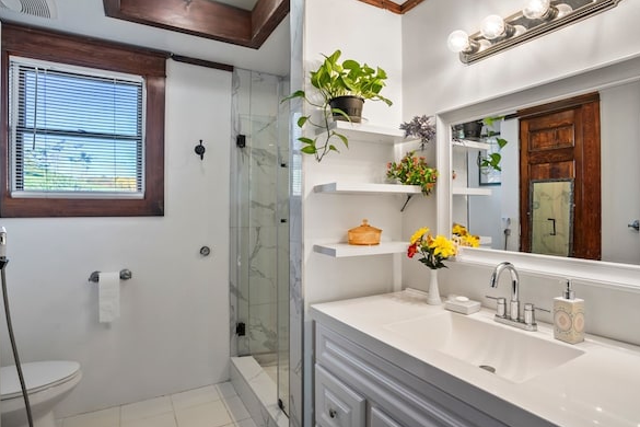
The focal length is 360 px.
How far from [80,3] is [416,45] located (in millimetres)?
1755

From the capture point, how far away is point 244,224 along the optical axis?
268 centimetres

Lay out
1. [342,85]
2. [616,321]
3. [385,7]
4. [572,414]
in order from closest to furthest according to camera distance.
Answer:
[572,414]
[616,321]
[342,85]
[385,7]

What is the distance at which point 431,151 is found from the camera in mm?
1723

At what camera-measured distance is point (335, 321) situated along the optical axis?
4.56ft

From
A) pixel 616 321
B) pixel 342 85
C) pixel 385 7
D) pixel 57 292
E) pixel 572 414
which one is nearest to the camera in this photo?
pixel 572 414

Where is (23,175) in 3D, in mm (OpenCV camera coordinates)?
(-1718, -219, 2130)

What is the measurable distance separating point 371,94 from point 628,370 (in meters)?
1.29

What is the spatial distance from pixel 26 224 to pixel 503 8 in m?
2.67

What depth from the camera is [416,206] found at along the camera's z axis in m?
1.82

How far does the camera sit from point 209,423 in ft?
7.01

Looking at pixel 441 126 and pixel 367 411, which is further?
pixel 441 126

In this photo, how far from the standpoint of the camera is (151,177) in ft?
7.88

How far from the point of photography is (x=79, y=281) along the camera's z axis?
88.1 inches

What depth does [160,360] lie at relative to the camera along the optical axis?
2.44m

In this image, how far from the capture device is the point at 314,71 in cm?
164

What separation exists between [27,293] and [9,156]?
0.80m

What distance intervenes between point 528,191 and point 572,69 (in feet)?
1.42

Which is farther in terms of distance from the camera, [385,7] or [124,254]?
[124,254]

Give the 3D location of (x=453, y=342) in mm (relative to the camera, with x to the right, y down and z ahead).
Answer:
(523, 503, 1382)

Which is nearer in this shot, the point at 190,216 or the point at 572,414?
the point at 572,414

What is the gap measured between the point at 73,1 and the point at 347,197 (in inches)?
68.2

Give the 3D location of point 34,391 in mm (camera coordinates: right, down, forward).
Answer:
(-1342, 837, 1721)
